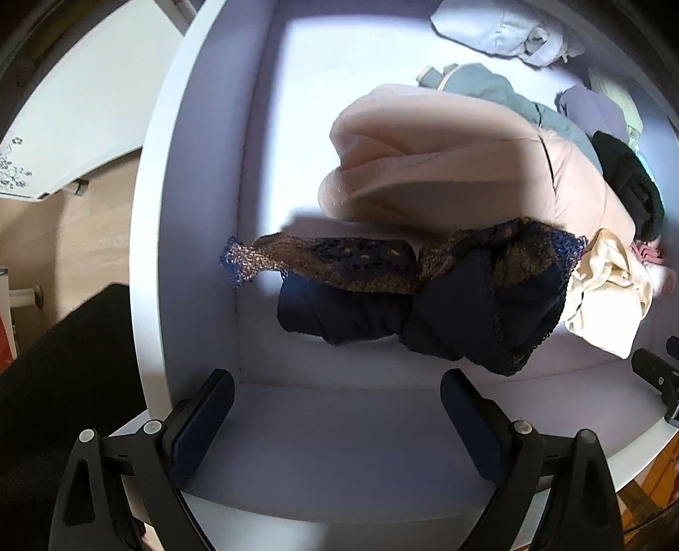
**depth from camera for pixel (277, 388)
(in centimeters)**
14.6

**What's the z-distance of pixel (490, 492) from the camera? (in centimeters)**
5.7

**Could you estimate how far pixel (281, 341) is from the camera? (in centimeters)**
14.8

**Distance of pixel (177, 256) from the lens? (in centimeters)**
9.7

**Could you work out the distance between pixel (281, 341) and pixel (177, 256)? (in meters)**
0.077

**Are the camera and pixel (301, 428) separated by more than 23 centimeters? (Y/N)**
N

